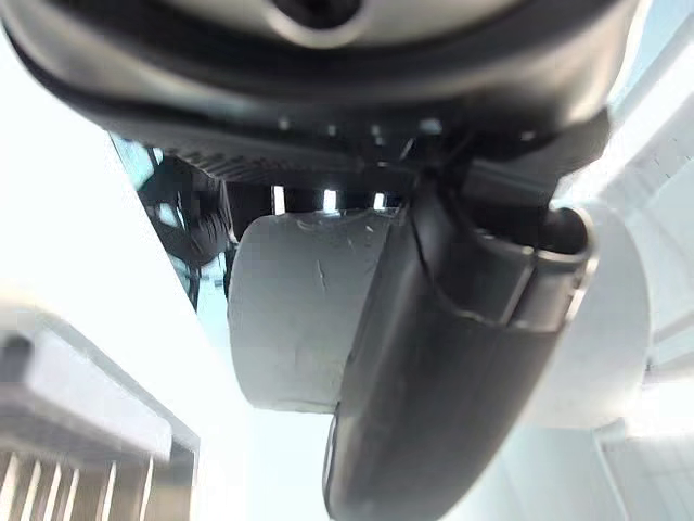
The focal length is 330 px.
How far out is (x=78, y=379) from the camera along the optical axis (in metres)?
0.21

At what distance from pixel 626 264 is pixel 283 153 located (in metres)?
0.09

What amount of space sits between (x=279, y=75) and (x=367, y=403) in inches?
2.40

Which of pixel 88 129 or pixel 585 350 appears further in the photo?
pixel 88 129

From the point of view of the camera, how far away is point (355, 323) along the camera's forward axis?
8.9cm

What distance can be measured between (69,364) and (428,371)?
24.2 cm

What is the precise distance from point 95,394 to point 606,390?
0.29 m

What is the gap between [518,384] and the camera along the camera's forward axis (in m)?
0.06

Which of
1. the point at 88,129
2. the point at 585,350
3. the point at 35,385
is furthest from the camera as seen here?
the point at 88,129

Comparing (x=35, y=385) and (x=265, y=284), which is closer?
(x=265, y=284)

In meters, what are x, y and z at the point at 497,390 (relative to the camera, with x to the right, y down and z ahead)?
(0.026, 0.022, 0.061)

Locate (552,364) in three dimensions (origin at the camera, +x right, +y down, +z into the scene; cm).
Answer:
(5.1, 2.4, 8.6)

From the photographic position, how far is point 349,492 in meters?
0.08

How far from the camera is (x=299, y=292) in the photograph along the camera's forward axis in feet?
0.30

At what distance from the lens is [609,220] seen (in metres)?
0.09

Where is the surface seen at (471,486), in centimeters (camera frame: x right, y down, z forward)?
(2.5, 4.7, 7.2)

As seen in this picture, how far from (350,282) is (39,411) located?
21.7 cm

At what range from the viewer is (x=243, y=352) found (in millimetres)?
93

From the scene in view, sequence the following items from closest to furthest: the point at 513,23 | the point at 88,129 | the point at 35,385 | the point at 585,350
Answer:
1. the point at 513,23
2. the point at 585,350
3. the point at 35,385
4. the point at 88,129

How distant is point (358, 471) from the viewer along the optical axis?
7.4cm

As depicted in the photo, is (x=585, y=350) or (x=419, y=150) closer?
(x=419, y=150)

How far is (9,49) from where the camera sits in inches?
6.52

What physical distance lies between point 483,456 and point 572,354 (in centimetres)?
3.8
